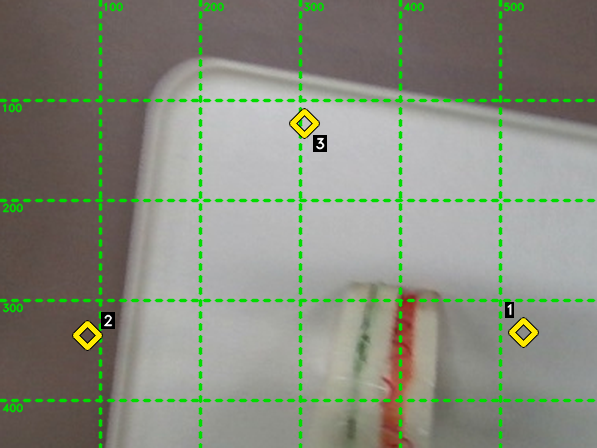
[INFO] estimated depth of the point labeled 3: 32.4cm
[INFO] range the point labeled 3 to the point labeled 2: 17.5cm
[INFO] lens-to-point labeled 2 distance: 35.4cm
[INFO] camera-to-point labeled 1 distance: 32.1cm
